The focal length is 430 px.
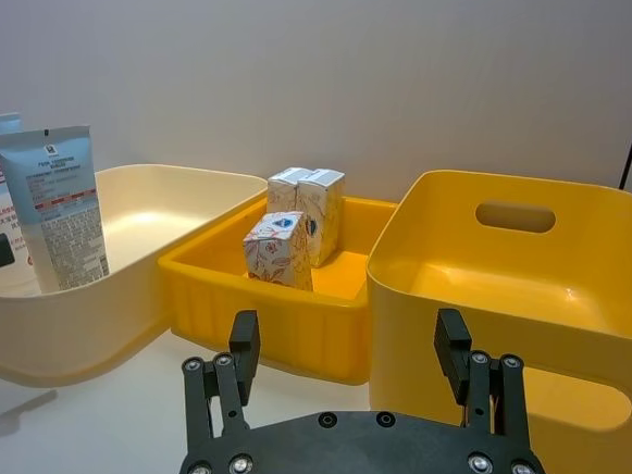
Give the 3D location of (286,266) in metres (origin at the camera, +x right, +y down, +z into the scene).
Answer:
(-0.022, 0.022, 0.322)

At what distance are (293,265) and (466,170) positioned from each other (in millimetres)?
259

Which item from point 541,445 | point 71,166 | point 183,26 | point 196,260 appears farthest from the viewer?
point 183,26

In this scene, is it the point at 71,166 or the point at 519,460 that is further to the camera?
the point at 71,166

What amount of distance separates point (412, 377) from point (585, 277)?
1.022 ft

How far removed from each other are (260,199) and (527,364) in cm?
35.9

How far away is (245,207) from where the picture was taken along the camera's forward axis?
47.6 centimetres

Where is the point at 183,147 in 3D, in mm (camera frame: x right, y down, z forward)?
(-188, -127, 608)

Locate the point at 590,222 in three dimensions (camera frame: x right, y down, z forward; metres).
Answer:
(0.282, -0.015, 0.434)

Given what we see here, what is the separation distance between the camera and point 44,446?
0.895 ft

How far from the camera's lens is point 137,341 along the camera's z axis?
358mm

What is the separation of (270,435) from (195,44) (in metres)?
0.541

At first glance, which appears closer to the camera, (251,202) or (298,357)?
(298,357)

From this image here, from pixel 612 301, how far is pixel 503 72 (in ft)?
0.813

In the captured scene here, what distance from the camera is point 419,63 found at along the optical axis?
0.455 meters

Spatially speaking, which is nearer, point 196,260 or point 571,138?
point 196,260

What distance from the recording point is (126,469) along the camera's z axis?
10.19 inches

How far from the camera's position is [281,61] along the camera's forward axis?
51.1 centimetres

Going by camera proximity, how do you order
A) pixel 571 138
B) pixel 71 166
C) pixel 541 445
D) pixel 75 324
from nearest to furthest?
pixel 541 445
pixel 75 324
pixel 71 166
pixel 571 138

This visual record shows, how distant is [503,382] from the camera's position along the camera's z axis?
140 millimetres

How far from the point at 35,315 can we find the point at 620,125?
1.722 ft

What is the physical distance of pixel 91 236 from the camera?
0.348m

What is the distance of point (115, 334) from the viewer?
0.334 m
